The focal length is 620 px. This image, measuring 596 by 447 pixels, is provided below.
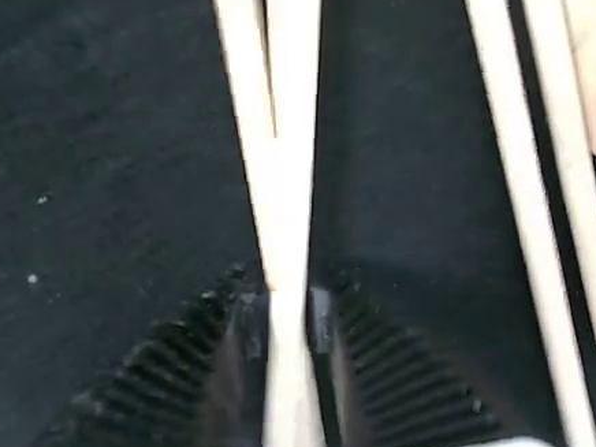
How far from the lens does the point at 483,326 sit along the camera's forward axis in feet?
0.415

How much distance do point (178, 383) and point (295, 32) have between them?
5.7 centimetres

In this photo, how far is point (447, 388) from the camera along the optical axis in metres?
0.094

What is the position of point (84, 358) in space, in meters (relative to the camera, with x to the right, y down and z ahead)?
(-0.041, 0.026, 0.124)

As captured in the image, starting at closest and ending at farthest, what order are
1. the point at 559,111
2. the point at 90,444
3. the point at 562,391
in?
the point at 90,444
the point at 559,111
the point at 562,391

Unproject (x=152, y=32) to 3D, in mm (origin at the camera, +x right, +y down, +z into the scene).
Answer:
(-23, -31, 100)

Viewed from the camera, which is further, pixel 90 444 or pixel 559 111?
pixel 559 111

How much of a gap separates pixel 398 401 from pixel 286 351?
1.30 inches

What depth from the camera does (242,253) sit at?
11.6cm

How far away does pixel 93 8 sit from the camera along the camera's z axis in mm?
98

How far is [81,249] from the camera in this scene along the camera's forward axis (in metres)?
0.114

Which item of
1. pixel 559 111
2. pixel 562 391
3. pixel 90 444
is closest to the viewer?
pixel 90 444

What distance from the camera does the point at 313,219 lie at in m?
0.114

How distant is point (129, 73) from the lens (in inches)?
4.02

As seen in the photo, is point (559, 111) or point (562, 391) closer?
point (559, 111)

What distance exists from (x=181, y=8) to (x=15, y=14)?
0.083 feet

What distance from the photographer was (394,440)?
0.086 metres

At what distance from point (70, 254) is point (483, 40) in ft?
0.269

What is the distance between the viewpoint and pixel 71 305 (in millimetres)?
119

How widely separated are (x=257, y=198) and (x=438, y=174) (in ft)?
0.109

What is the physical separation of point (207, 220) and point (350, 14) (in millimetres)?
44

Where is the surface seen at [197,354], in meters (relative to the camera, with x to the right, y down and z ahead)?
(-0.016, 0.021, 0.101)
